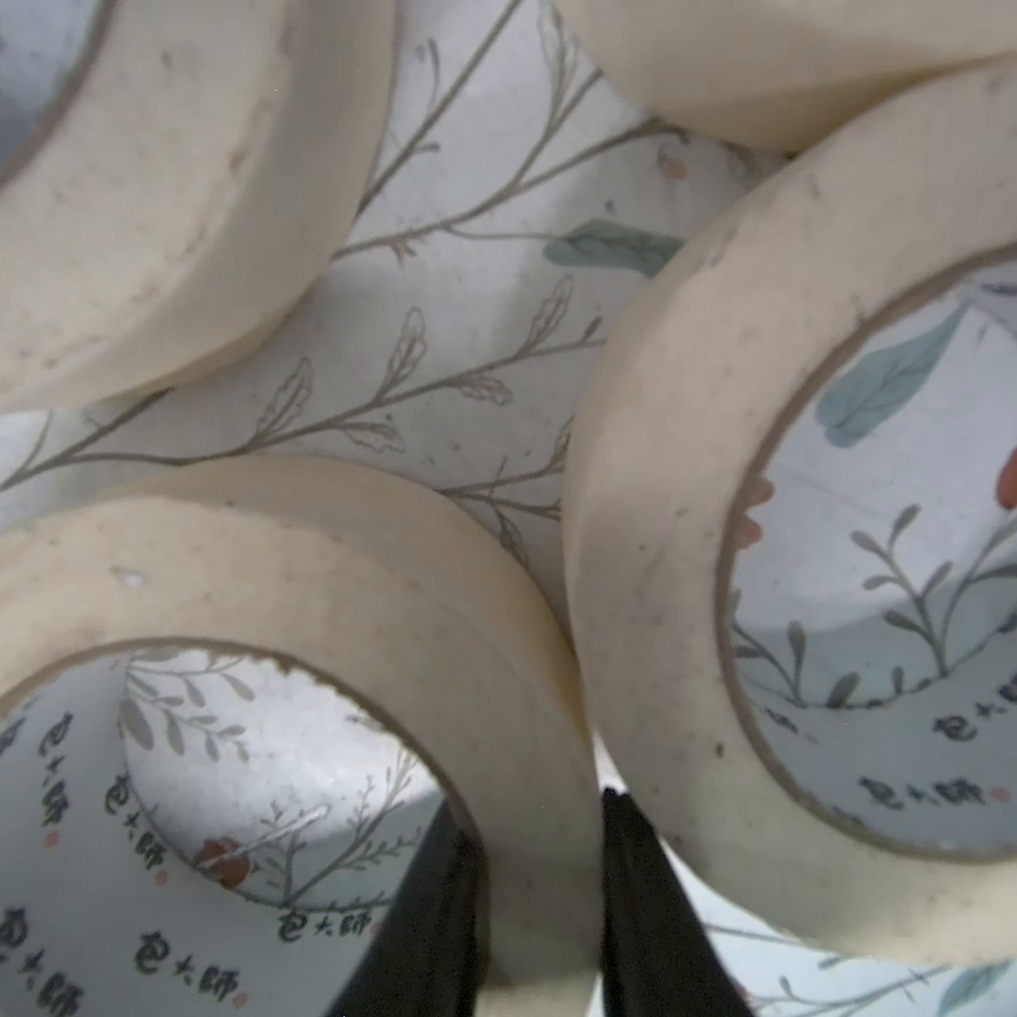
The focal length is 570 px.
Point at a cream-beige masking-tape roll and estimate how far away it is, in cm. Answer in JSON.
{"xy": [975, 475], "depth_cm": 11.0}
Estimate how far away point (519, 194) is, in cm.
9.8
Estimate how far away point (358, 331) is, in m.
0.102
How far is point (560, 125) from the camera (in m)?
0.096
